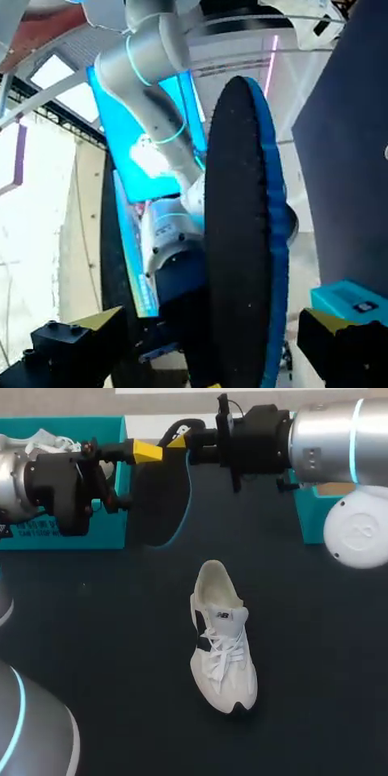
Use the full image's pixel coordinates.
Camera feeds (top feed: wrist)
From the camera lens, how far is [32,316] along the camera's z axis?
12.188ft

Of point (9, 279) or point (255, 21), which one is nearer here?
point (255, 21)

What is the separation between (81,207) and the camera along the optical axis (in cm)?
566.7

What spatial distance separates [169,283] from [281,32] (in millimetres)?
2160

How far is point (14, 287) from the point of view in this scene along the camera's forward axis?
11.522 ft

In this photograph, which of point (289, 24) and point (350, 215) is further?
point (289, 24)

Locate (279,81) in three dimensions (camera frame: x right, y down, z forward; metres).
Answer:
(1.262, -1.754, 3.267)

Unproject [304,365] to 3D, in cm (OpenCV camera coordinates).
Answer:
(240.5, 378.2, 397.3)

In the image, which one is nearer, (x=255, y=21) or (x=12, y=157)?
(x=255, y=21)

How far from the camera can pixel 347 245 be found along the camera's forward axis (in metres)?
0.635

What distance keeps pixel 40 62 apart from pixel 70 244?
13.563 ft

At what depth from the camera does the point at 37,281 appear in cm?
407.1

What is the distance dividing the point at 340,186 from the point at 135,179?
134.8 centimetres

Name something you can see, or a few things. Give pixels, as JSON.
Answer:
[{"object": "insole", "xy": [239, 262]}]

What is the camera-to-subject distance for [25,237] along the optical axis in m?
4.032

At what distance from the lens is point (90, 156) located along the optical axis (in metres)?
6.142

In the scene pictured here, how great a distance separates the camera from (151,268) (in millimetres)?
267

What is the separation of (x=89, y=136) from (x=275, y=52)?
570.5 centimetres
